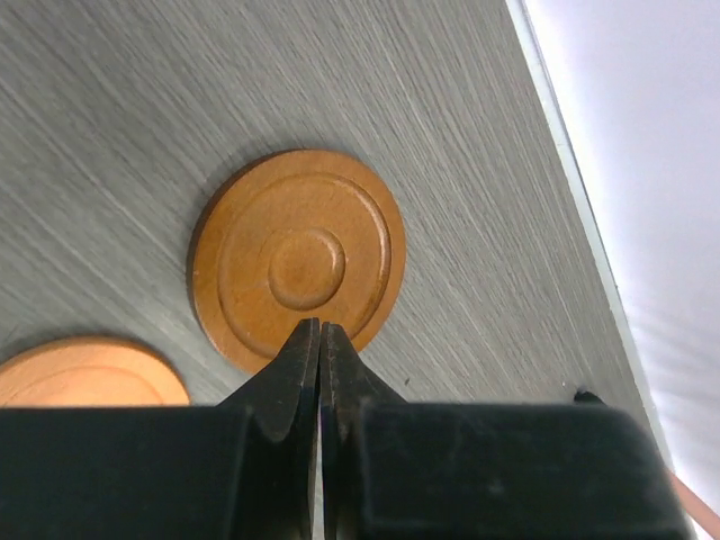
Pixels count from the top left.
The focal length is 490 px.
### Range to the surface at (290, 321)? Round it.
9 inches

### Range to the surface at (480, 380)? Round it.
13 inches

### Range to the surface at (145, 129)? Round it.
7 inches

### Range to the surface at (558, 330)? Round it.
14 inches

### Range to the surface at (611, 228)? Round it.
15 inches

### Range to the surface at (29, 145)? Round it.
6 inches

